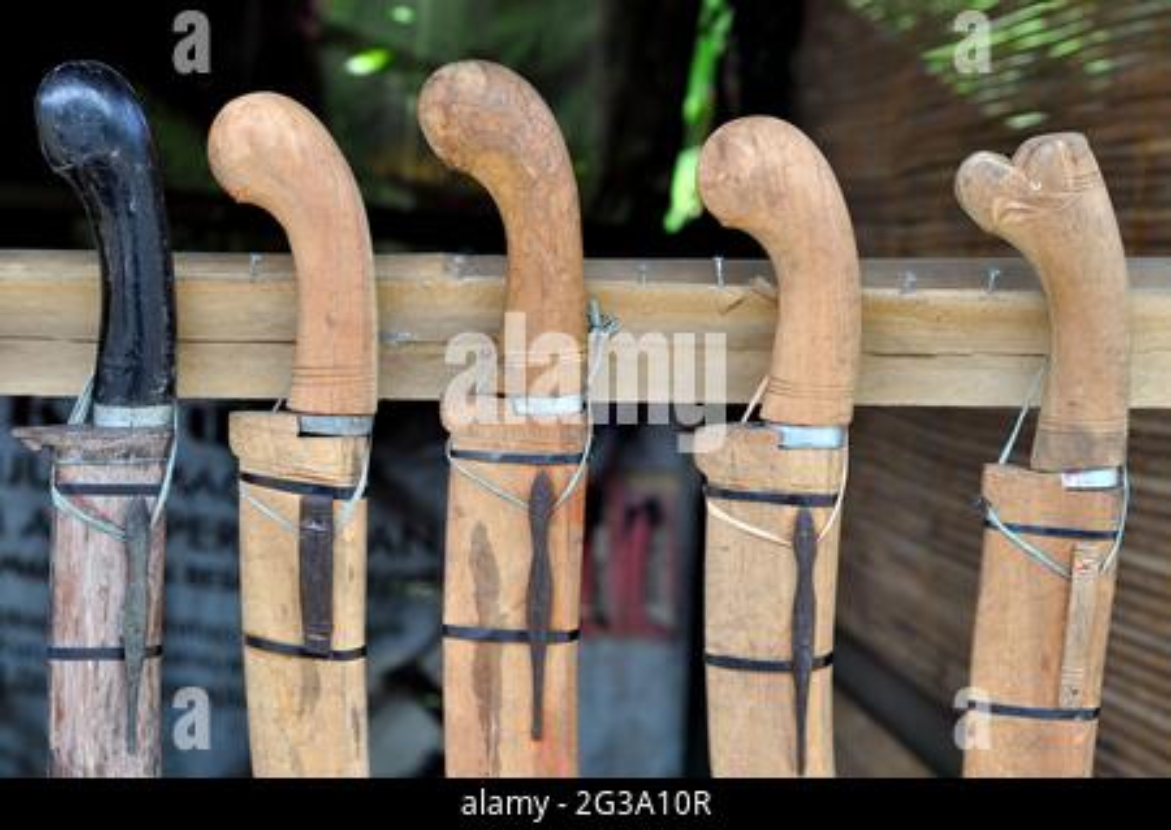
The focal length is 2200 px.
Input: What's the camera's distance to the machete at (115, 438)?
A. 19.6 inches B. 5.9 inches C. 35.6 inches D. 10.8 inches
Output: C
Input: What is the depth value of the black painted handle at (118, 222)?
A. 13.3 inches B. 21.6 inches C. 8.2 inches D. 35.0 inches
Output: D
Input: Estimate the distance that separates the machete at (115, 438) and the black painted handle at (118, 222).
A. 3.5 inches B. 5.8 inches
Output: A
Input: Would you say pixel (1130, 173) sits under 100 inches away from the camera?
A. Yes B. No
Output: A
Input: Does pixel (1021, 279) fall at a range of less than 20 inches from the camera?
A. No B. Yes
Output: A
